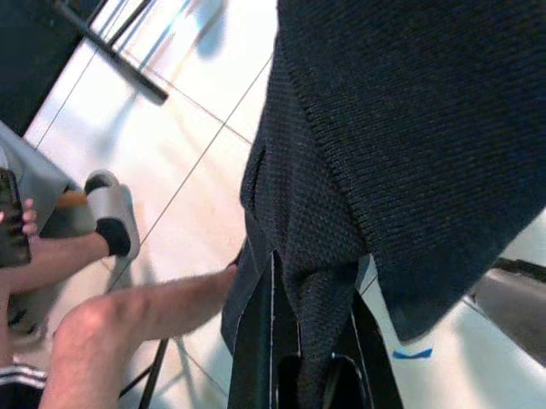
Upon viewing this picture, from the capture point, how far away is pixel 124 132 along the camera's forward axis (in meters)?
1.01

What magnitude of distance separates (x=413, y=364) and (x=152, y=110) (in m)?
0.90

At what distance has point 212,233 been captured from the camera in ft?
2.91

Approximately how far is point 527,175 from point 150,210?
981 mm

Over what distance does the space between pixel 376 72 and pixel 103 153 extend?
3.625 ft

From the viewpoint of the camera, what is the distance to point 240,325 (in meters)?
0.07

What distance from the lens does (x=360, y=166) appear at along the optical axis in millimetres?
61

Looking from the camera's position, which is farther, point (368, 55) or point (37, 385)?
point (37, 385)

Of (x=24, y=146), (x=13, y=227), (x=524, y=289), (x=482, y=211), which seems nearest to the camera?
(x=482, y=211)

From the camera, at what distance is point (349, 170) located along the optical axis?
61 mm

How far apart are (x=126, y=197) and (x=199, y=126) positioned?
0.967 feet

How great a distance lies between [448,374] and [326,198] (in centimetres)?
79.6

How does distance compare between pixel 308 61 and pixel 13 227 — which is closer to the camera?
pixel 308 61

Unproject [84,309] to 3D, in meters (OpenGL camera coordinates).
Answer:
(-0.264, -0.152, -0.486)

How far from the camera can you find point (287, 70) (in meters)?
0.07

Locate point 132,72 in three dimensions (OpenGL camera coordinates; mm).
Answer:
(-362, 328, -893)

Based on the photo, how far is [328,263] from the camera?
63 mm

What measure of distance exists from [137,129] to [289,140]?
102.1cm

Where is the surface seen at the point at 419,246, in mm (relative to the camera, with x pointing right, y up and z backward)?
(25, -8, -60)

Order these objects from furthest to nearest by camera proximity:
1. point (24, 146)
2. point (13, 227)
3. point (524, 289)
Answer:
point (24, 146) → point (13, 227) → point (524, 289)

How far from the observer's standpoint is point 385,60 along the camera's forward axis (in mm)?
60

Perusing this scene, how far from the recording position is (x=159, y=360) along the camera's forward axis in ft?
2.49

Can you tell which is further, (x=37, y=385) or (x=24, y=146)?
(x=24, y=146)
